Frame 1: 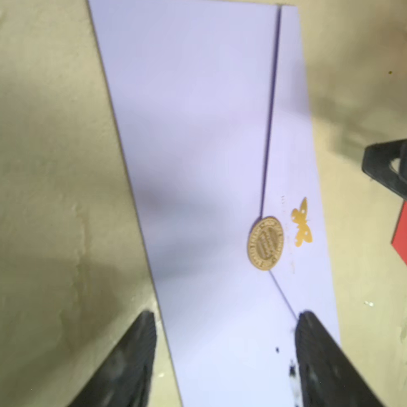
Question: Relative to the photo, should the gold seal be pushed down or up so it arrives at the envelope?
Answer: up

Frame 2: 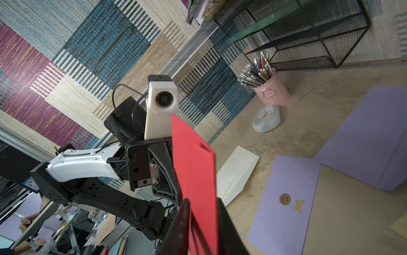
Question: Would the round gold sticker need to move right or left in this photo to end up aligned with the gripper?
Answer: left

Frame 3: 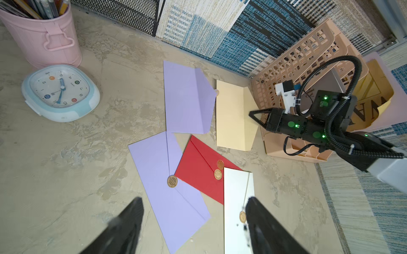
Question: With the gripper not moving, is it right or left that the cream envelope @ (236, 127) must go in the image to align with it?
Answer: left

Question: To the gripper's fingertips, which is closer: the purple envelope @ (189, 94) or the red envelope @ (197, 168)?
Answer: the red envelope

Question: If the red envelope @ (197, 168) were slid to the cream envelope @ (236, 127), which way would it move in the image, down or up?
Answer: up

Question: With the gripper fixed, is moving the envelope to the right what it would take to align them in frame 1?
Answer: yes

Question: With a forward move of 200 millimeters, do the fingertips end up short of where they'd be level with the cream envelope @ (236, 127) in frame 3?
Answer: yes

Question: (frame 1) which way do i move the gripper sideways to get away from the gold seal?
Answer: left

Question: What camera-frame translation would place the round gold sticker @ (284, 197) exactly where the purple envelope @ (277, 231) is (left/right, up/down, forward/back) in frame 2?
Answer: 33 millimeters left, then 53 millimeters down, then 32 millimeters back

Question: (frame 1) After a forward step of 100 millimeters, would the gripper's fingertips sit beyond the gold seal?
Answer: yes

